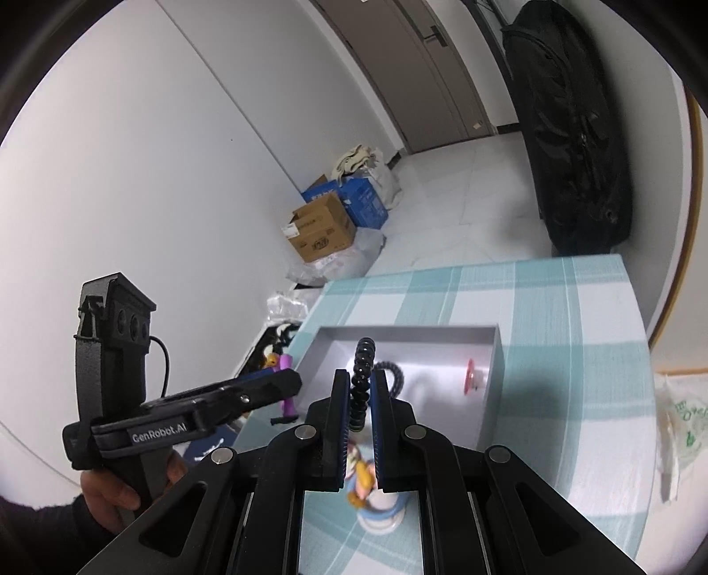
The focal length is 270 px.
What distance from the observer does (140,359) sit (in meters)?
0.153

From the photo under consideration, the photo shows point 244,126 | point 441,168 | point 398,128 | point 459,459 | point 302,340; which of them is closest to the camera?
point 459,459

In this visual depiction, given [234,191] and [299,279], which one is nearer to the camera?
[234,191]

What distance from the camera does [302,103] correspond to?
4.388 ft

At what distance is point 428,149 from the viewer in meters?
2.158

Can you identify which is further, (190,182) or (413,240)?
(413,240)

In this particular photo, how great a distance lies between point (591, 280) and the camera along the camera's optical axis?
212mm

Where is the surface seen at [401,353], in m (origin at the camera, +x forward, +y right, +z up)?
(0.262, 0.040, -0.045)

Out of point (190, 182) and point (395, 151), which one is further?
point (395, 151)

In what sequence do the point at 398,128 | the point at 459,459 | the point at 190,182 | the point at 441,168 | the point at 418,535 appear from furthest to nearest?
the point at 398,128 → the point at 441,168 → the point at 190,182 → the point at 418,535 → the point at 459,459

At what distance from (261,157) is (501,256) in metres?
1.177

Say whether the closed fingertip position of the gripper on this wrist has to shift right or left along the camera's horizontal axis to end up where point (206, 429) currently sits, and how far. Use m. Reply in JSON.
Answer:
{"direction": "left", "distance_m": 0.075}

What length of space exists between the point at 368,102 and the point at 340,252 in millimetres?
1739

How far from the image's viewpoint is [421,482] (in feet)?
0.211

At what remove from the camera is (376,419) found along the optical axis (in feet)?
0.285

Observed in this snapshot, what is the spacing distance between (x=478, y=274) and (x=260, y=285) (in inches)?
41.41

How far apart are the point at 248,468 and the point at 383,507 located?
0.172m

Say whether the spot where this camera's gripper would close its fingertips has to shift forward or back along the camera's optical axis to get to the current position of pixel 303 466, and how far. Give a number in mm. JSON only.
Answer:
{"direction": "back", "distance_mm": 61}

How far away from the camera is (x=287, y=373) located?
163mm

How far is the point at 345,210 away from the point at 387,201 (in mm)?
386

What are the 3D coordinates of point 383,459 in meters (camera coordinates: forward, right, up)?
(0.070, 0.007, -0.044)

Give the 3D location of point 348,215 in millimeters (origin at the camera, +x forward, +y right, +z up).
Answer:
(1263, -54, 440)

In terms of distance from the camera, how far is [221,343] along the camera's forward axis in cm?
102.6

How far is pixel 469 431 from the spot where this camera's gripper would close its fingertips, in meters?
0.127

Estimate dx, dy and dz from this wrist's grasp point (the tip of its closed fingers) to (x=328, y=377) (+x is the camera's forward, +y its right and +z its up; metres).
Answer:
(0.162, -0.036, -0.040)

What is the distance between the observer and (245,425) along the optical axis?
1.054ft

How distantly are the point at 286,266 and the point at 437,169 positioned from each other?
127.3 cm
